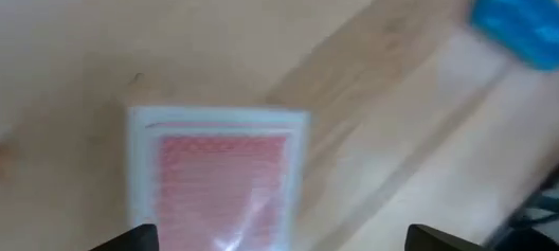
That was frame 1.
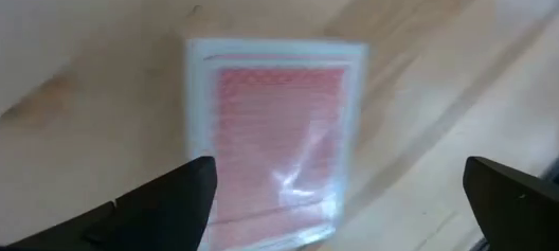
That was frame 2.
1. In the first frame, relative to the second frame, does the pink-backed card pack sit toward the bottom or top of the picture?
bottom
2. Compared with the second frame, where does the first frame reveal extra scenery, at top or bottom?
top
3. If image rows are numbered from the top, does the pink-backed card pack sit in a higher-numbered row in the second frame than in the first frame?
no
